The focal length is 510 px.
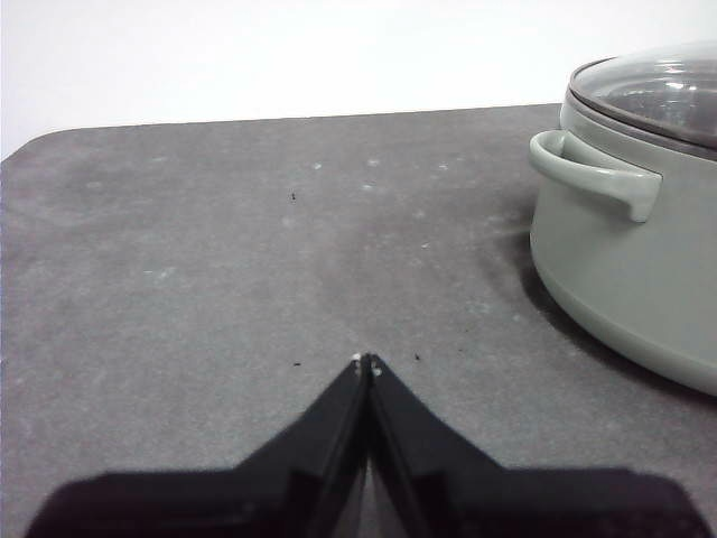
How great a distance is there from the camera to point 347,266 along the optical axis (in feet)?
1.29

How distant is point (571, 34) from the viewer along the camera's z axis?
0.73 meters

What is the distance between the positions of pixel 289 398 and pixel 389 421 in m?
0.20

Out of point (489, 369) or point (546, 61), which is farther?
point (546, 61)

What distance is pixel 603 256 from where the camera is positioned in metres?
0.27

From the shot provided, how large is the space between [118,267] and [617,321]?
34.9 cm

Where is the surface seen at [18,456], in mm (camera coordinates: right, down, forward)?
(-171, 92, 250)

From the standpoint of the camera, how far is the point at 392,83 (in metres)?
0.73

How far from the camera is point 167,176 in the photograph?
1.814 feet

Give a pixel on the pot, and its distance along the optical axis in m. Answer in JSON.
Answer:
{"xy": [627, 270], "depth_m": 0.259}

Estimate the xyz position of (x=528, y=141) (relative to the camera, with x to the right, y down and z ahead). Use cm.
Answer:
(20.0, -15.9, 63.3)

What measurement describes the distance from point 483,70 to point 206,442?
664mm

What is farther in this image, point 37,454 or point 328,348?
point 328,348

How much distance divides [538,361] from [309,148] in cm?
41.7

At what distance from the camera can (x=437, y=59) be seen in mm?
725

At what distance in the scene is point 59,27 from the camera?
640 mm

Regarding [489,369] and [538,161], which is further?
[489,369]

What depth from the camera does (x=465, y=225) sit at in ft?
1.48
